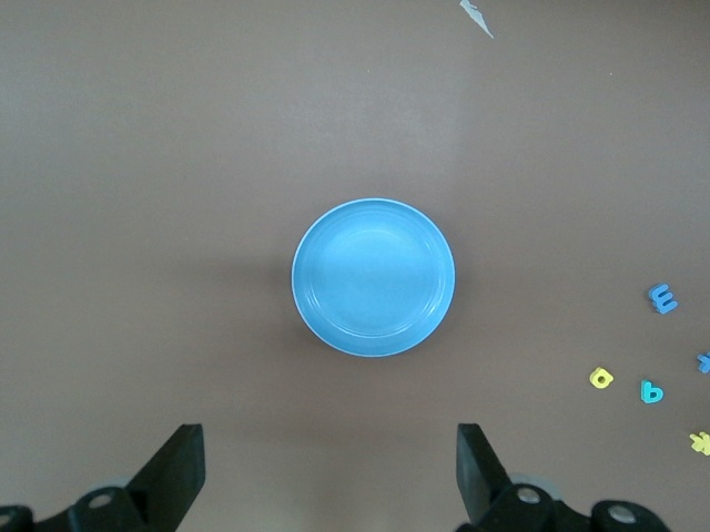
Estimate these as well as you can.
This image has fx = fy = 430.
1. How distant is the blue plate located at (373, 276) from the gripper fingertips? Give it in inches. Reply in plain English.
About 14.9 inches.
